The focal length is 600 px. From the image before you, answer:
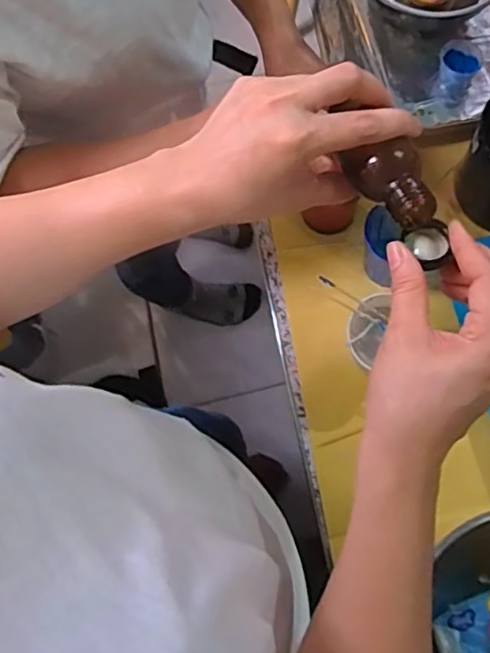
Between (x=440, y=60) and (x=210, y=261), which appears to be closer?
(x=440, y=60)

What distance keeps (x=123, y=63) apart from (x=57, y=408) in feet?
1.10

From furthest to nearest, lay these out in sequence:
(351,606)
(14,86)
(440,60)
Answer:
(440,60) > (14,86) > (351,606)

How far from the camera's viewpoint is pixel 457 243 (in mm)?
327

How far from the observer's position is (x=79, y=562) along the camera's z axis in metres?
0.24

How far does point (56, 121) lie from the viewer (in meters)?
0.55

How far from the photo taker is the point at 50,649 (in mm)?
216

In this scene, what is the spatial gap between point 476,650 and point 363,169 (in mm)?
414

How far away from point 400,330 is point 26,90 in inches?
14.40

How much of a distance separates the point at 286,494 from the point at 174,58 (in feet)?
3.10

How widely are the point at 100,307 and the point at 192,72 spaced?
3.069ft

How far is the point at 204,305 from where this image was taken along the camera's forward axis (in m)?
1.38

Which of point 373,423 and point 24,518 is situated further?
point 373,423

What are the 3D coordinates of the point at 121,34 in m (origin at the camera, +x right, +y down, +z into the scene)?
(-0.097, -0.236, 0.474)

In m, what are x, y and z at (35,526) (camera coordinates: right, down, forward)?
(-0.074, 0.071, 0.242)

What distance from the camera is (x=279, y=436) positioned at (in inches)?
51.79

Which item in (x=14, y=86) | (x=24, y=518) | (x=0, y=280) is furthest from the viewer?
(x=14, y=86)

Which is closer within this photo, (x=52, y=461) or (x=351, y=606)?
(x=52, y=461)

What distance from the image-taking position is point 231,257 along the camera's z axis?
4.552 feet

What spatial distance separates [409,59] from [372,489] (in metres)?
0.57

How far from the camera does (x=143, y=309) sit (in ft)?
4.75

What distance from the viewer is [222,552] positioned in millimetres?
313

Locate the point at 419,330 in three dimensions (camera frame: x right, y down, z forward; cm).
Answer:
(9.5, 0.1, 31.7)
